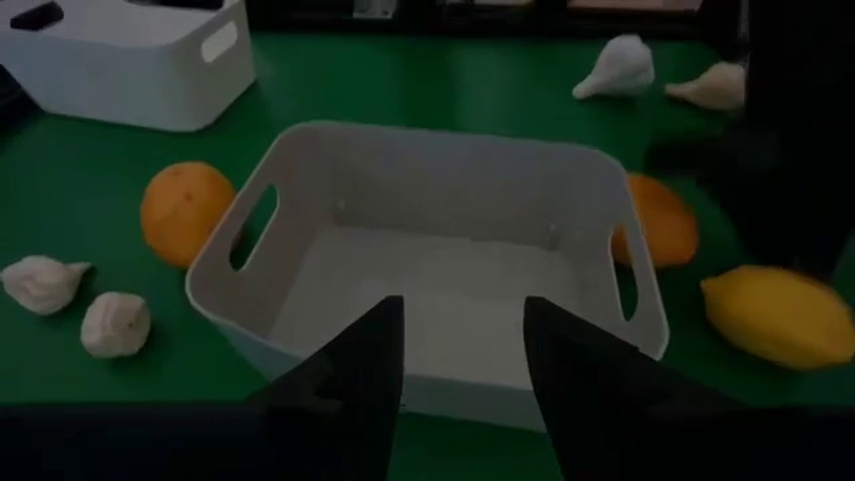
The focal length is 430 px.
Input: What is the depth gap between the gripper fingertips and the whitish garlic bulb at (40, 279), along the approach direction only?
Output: ~13.3 cm
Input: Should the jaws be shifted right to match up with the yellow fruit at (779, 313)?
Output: yes
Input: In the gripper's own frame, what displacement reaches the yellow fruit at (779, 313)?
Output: 17.6 cm to the right, 5.7 cm down, 10.6 cm forward
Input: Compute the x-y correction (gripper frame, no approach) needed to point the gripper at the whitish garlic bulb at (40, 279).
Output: 24.1 cm to the left, 5.1 cm down
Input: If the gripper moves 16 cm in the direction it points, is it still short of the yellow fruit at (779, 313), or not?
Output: no
